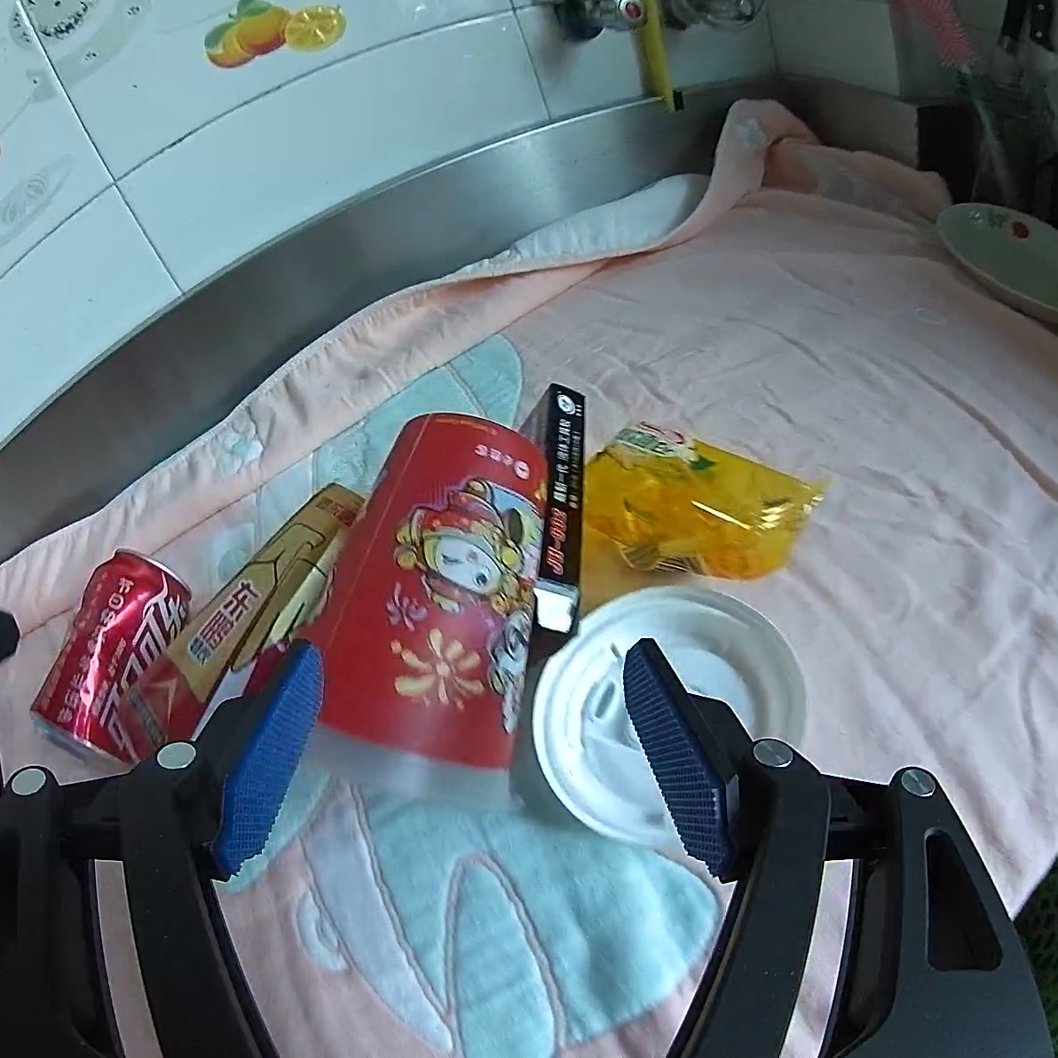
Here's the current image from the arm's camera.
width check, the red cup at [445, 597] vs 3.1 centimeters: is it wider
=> Yes.
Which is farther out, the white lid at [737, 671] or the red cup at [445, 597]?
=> The white lid.
